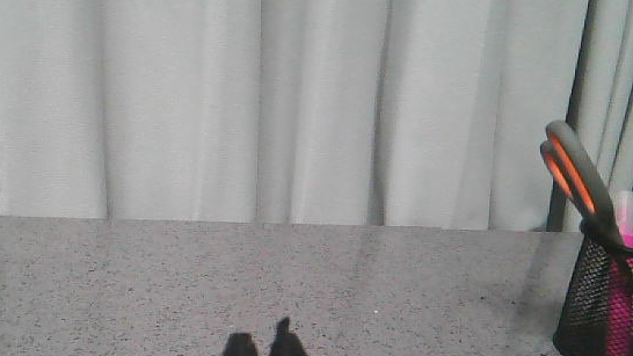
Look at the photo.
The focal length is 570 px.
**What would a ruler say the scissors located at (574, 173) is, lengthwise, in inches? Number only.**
3.5

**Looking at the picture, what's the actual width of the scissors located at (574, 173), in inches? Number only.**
1.1

